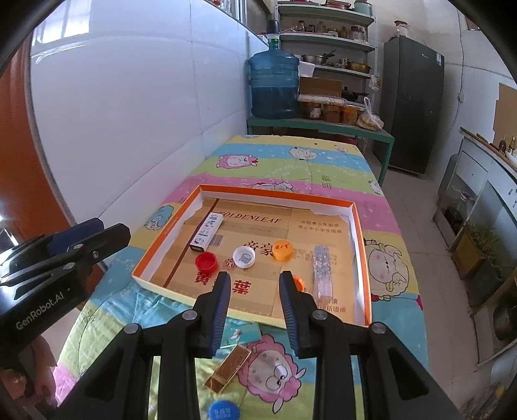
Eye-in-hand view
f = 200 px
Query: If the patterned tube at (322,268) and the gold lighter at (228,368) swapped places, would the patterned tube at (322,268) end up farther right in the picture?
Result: No
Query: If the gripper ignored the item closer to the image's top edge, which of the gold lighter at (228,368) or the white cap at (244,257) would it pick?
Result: The gold lighter
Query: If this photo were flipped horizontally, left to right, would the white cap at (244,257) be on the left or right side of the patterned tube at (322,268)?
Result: Right
